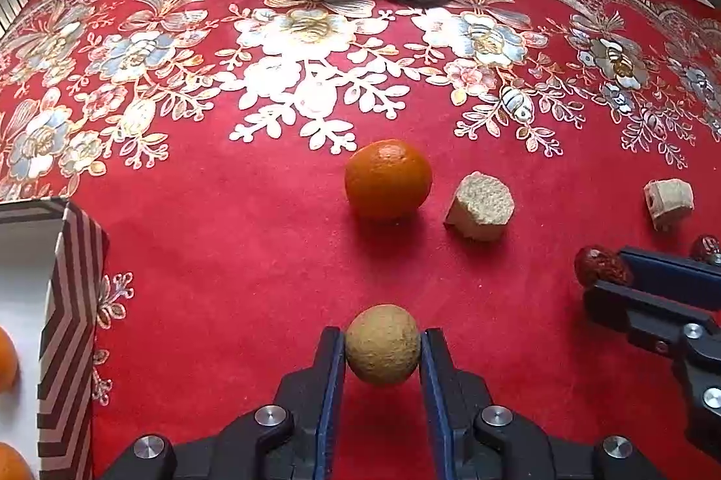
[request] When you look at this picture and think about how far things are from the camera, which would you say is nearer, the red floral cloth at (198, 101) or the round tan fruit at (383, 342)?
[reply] Pretty sure it's the round tan fruit.
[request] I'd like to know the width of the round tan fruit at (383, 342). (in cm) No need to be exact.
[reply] Somewhere near 2 cm.
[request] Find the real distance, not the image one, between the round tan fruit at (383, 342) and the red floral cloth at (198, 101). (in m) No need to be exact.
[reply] Looks like 0.16 m.
